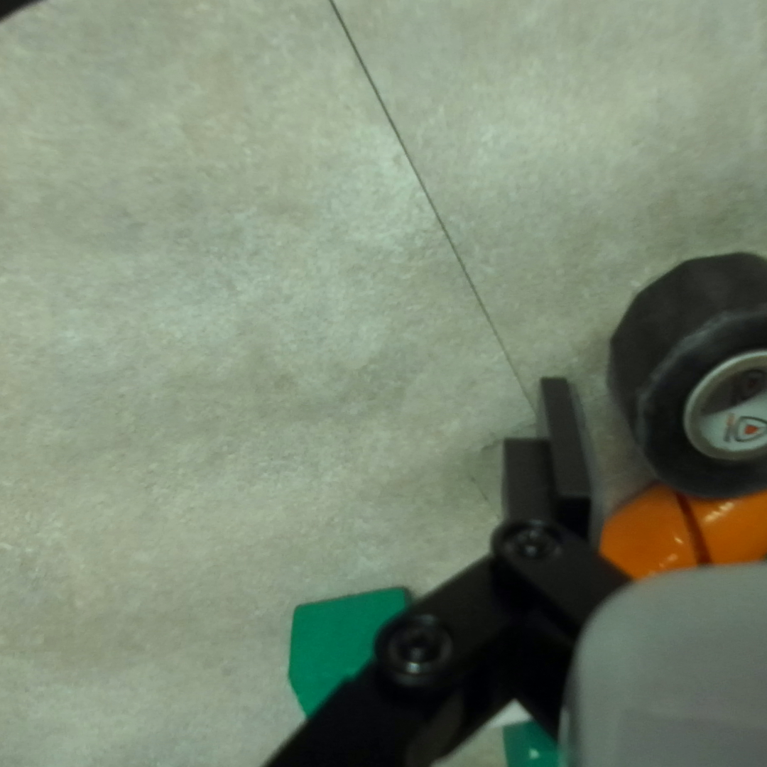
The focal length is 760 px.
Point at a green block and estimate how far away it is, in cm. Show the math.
Pixel: (337, 624)
Edges: (288, 674), (384, 589)
Size in the image = √((384 − 288)² + (674 − 589)²) = 128 px
Physical size ≈ 3.8 cm
Distance from the camera = focal length × physical size ÷ size in the image = 760 × 3.8 ÷ 128 = 22.6 cm
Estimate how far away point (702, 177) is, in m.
0.179
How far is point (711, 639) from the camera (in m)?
0.074
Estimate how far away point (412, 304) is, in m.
0.189
